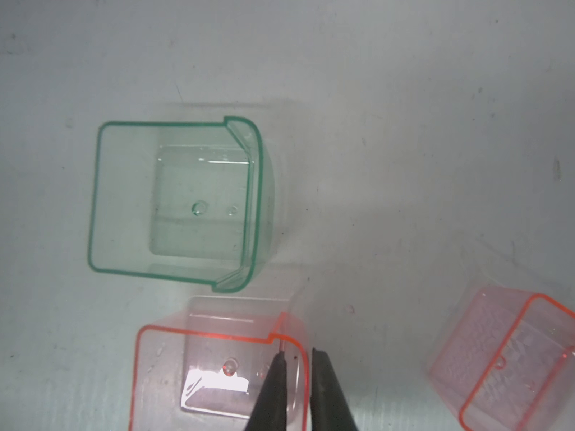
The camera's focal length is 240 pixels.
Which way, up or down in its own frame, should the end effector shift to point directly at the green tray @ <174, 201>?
up
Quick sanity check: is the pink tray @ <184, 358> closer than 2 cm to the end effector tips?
no
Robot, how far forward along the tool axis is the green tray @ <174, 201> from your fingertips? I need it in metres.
0.047 m
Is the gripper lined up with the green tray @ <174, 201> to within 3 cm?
no
